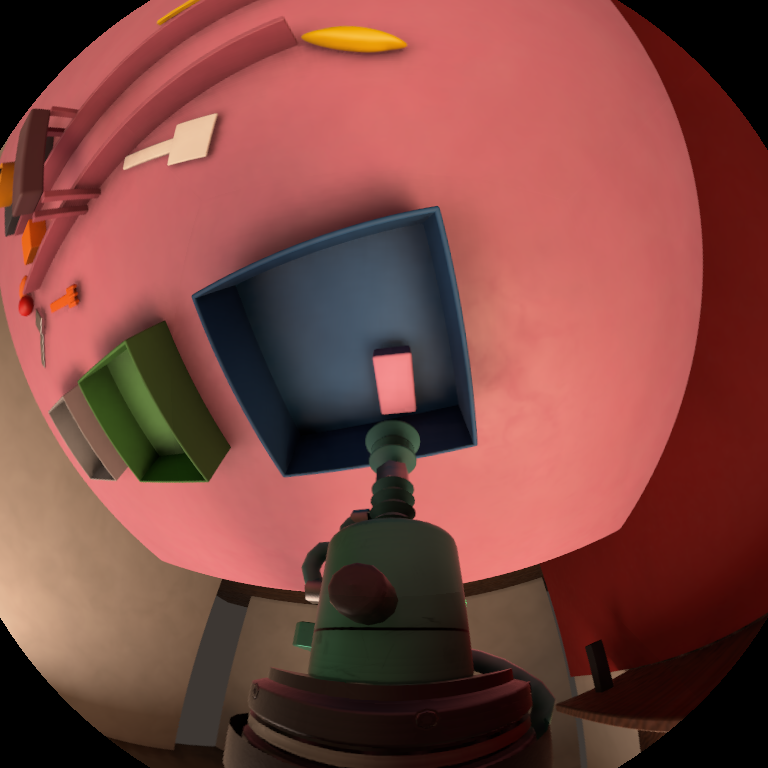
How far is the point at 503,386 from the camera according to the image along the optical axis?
0.20 metres

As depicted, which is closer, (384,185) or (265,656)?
(384,185)

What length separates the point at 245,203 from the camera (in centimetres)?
13.7

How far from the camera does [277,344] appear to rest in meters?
0.18

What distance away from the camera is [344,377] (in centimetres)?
19.3

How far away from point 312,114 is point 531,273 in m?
0.18

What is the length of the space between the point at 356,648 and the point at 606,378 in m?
0.27

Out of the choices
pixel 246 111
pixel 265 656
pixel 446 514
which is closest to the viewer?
pixel 246 111

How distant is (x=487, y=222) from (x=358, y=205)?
0.269 ft

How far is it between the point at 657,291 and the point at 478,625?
3.35 metres

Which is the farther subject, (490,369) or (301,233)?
(490,369)

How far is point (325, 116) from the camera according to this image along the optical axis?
0.11m

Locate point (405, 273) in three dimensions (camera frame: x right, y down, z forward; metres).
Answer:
(0.013, -0.069, 0.159)

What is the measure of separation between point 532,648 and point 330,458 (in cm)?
335.0

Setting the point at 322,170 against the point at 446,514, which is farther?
the point at 446,514

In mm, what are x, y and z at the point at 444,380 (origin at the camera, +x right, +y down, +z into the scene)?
(44, -3, 193)

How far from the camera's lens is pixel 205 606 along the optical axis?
5.954ft

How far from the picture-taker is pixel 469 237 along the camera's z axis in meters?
0.15

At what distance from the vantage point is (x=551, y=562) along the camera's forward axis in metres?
1.51

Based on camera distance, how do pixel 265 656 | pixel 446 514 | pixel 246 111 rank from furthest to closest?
1. pixel 265 656
2. pixel 446 514
3. pixel 246 111

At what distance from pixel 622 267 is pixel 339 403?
10.16 inches

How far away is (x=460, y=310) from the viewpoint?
12.3 centimetres

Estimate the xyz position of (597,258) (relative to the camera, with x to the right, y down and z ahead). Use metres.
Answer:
(0.161, -0.095, 0.144)
